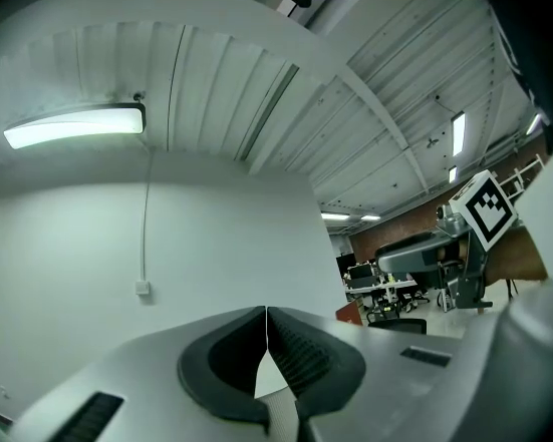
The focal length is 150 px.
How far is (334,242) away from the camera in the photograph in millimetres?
5987

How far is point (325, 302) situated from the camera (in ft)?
5.18

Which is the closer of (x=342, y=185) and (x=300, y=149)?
(x=300, y=149)

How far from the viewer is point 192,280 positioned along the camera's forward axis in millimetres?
972

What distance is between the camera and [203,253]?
110.3 cm

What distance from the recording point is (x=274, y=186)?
187.7 centimetres

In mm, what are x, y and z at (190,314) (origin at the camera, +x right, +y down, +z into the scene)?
(-605, 653, 859)

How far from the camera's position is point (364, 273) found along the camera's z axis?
3.65 metres

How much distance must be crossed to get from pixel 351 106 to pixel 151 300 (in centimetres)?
249.9

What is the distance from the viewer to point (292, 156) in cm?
199.0

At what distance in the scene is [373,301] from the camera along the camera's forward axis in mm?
3537

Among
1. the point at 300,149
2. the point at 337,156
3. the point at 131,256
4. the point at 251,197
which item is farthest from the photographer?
the point at 337,156

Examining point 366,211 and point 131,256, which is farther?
point 366,211

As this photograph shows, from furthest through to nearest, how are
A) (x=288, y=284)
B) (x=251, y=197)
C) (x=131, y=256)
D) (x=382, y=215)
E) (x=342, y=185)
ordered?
(x=382, y=215), (x=342, y=185), (x=251, y=197), (x=288, y=284), (x=131, y=256)

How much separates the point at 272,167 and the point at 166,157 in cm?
128.7

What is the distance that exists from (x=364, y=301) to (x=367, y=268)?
1.31 metres

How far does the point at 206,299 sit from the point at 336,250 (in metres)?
5.77

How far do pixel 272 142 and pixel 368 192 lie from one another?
3308 mm

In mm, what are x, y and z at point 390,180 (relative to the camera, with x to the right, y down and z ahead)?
(2764, -1008, 3216)

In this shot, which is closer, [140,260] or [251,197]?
[140,260]

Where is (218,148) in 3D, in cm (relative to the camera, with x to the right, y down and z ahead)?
(-62.1, -79.8, 152.0)

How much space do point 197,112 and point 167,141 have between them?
0.43 m

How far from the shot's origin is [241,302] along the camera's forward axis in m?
1.10
